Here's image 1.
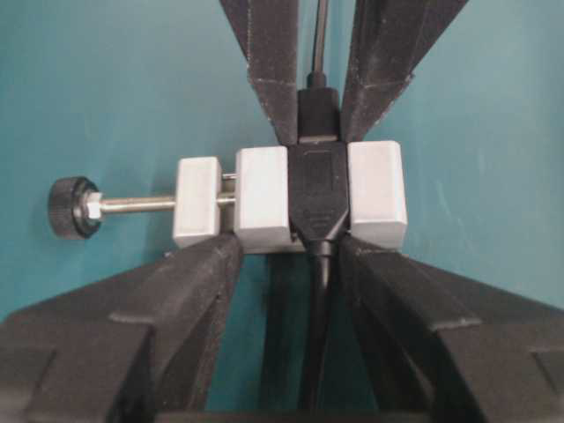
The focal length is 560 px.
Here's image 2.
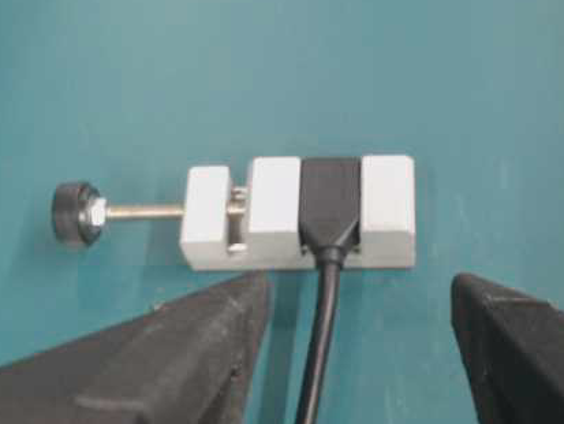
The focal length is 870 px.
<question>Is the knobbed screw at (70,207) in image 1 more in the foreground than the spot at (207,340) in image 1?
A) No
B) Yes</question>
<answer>A) No</answer>
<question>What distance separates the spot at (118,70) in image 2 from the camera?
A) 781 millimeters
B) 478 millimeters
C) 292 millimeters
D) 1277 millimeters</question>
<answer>C) 292 millimeters</answer>
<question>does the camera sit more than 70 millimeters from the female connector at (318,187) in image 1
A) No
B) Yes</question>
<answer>B) Yes</answer>
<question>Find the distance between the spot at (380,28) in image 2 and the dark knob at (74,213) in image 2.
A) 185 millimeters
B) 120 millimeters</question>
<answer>B) 120 millimeters</answer>
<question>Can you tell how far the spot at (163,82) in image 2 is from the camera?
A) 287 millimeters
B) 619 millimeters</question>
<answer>A) 287 millimeters</answer>
